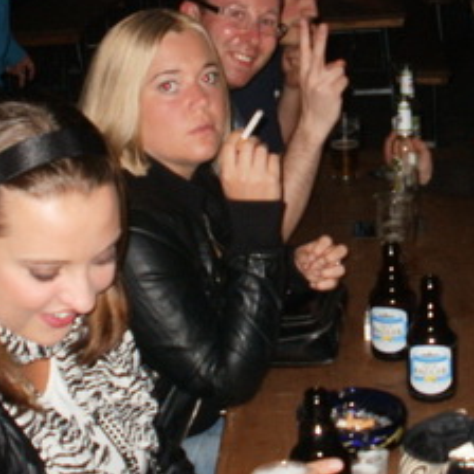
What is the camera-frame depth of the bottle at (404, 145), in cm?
257.4
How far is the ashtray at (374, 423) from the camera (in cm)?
156.7
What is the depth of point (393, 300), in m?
1.778
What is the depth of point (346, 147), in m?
2.723
